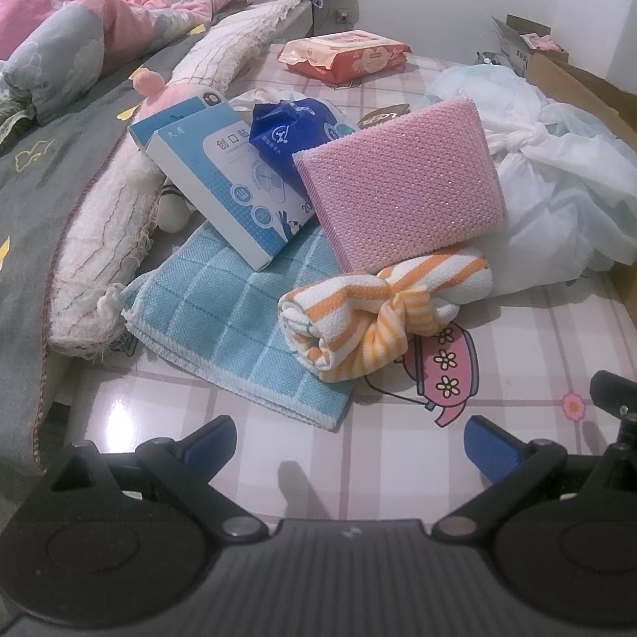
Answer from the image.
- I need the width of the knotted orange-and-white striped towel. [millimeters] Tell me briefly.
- The knotted orange-and-white striped towel is roughly 42 mm across.
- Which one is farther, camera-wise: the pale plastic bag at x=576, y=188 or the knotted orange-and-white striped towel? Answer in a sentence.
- Out of the pale plastic bag at x=576, y=188 and the knotted orange-and-white striped towel, the one further from the camera is the pale plastic bag.
